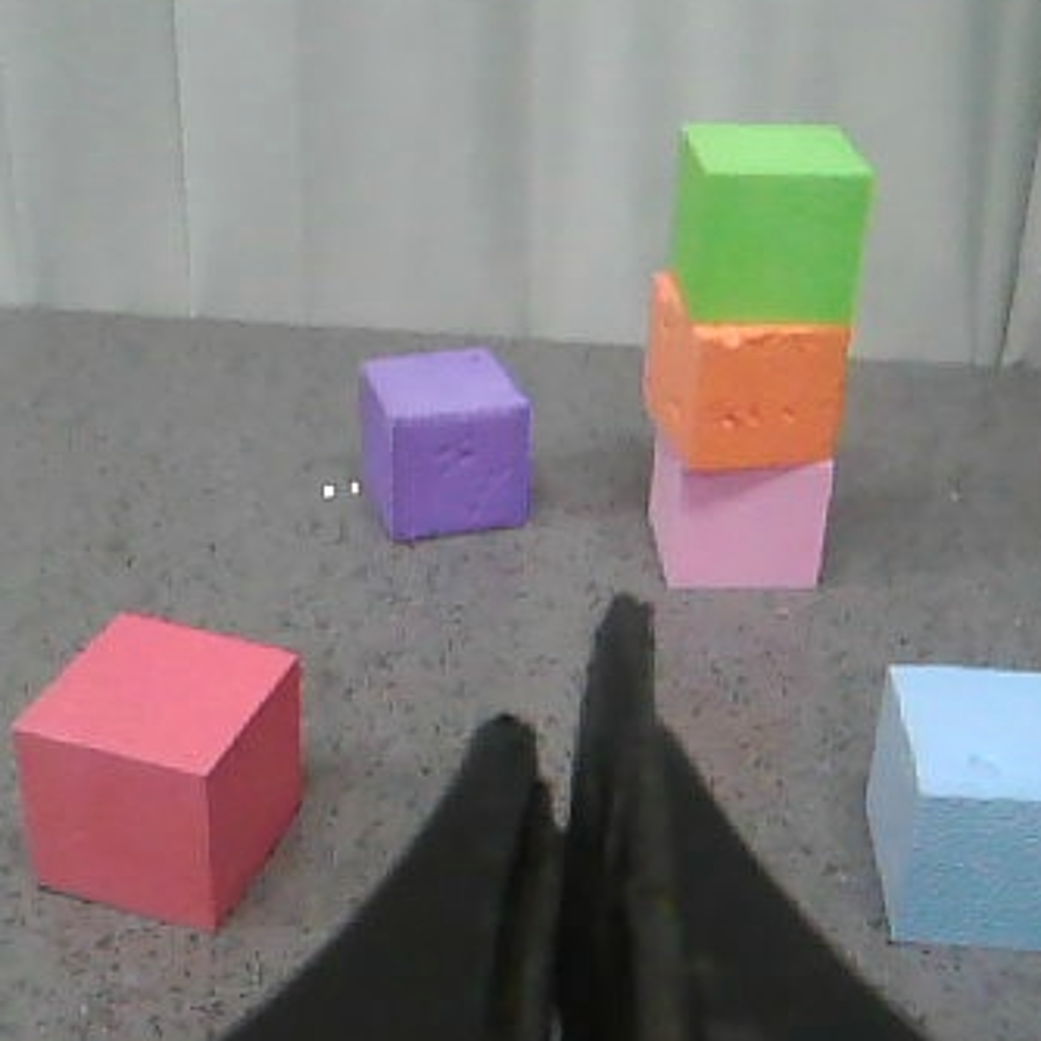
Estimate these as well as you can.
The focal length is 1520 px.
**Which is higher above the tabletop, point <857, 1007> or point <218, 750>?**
Point <857, 1007>

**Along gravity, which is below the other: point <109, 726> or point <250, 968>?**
Point <250, 968>

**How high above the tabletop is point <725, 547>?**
About 2.4 cm

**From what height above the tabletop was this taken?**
About 33.8 cm

